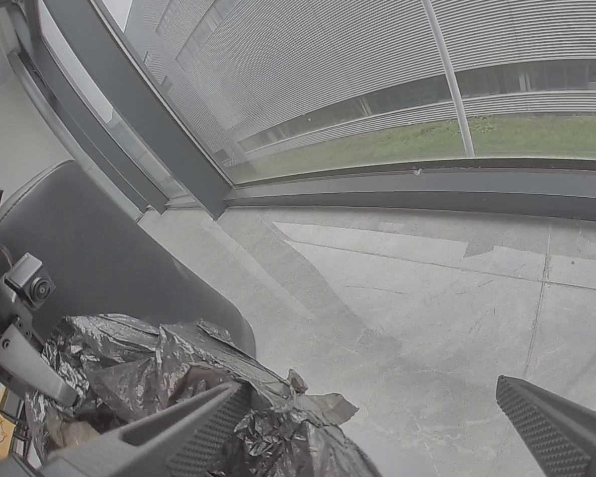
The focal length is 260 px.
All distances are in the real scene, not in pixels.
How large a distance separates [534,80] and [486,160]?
16.6 cm

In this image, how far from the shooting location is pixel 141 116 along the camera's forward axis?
3.079ft

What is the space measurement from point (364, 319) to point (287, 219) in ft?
1.48

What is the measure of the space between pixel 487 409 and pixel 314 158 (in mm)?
682

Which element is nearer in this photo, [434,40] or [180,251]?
[434,40]

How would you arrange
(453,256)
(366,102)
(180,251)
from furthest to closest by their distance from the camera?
(180,251) → (366,102) → (453,256)

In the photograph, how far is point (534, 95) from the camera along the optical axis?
0.26m

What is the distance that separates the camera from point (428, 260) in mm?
387

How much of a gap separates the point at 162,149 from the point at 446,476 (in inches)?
48.73

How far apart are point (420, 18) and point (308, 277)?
1.665ft

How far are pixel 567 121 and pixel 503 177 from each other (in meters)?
0.14

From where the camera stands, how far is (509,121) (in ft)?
1.02

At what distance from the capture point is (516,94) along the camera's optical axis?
0.28 metres

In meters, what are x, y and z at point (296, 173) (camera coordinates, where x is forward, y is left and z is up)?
(0.824, 0.007, 0.202)

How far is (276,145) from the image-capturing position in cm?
78.8

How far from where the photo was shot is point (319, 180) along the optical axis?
718 millimetres

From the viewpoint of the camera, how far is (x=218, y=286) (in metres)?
0.76

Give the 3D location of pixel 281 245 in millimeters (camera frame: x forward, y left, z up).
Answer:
(698, 43, -17)

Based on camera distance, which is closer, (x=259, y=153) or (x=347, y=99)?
(x=347, y=99)

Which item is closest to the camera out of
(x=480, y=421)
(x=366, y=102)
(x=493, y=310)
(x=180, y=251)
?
(x=480, y=421)

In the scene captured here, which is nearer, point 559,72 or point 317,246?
point 559,72

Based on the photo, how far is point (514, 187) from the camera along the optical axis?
31.4cm

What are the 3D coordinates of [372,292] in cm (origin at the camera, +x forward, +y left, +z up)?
(41.7, -12.1, -9.0)
